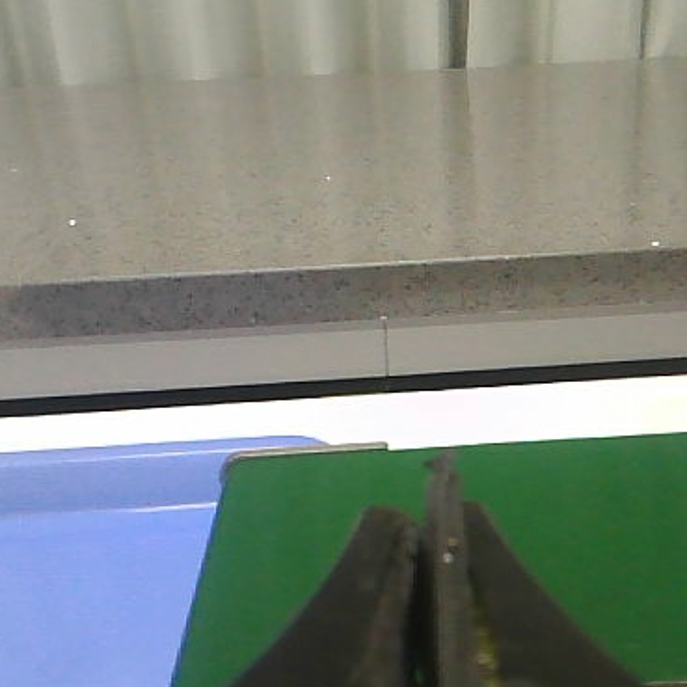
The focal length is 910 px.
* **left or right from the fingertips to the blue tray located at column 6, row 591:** Left.
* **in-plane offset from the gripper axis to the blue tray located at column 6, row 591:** Left by 198 millimeters, down by 194 millimeters.
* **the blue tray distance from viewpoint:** 454 millimeters.
